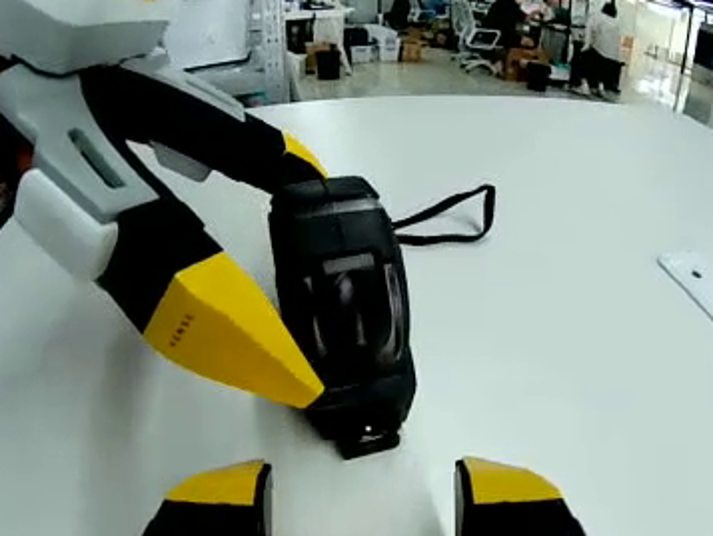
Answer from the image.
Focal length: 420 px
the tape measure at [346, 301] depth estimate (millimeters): 135
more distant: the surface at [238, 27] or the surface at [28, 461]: surface at [238, 27]
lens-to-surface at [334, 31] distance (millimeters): 3772
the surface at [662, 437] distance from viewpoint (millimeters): 148
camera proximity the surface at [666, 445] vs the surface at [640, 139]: surface at [666, 445]
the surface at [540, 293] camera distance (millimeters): 234
